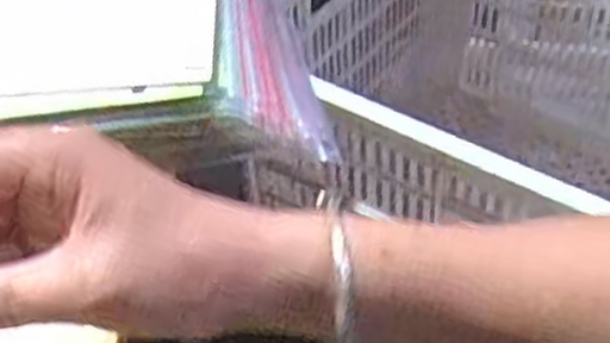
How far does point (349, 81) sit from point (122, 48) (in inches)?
20.38

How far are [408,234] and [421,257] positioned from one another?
0.45 inches

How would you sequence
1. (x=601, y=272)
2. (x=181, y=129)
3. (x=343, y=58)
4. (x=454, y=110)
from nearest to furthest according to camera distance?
(x=601, y=272) < (x=181, y=129) < (x=343, y=58) < (x=454, y=110)

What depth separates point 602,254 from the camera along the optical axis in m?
0.38

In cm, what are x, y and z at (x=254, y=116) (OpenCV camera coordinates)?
(-2.8, -3.1, 51.0)

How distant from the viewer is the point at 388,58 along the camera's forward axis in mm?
1039

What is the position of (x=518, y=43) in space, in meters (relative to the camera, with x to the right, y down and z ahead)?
(0.263, -0.158, 1.160)

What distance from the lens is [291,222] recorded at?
0.36 meters

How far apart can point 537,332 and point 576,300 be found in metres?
0.02

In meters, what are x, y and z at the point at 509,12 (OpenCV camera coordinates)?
(0.241, -0.188, 1.109)

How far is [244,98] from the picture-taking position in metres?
0.51

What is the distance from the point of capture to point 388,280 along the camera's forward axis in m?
0.35

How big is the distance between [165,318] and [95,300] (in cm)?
2.7

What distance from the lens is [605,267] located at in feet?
1.23

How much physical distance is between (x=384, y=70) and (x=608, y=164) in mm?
294

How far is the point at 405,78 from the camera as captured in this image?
107.5 centimetres

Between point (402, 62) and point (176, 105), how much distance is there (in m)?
0.60

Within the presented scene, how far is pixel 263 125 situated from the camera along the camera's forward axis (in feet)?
1.69

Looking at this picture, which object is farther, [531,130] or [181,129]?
[531,130]

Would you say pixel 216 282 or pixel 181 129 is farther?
pixel 181 129

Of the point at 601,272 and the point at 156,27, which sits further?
the point at 156,27

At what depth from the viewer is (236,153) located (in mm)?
516

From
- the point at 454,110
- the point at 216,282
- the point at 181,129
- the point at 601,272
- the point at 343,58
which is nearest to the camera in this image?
the point at 216,282
